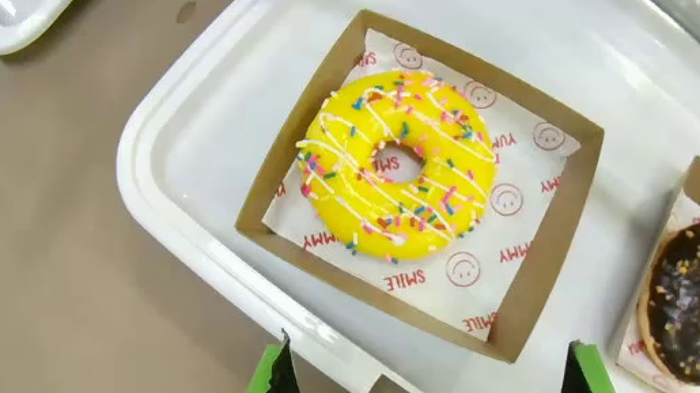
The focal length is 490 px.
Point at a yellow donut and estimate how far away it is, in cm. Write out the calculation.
Position in the image: (383, 218)
Edges: (342, 88), (452, 238)
Size in pixels = √((452 - 342)² + (238 - 88)²) = 186 px
Real size ≈ 8.7 cm
Distance from the camera = focal length · real size / size in pixels = 490 · 8.7 / 186 = 22.9 cm
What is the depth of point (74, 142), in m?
0.238
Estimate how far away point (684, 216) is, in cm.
26.6
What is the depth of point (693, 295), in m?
0.229
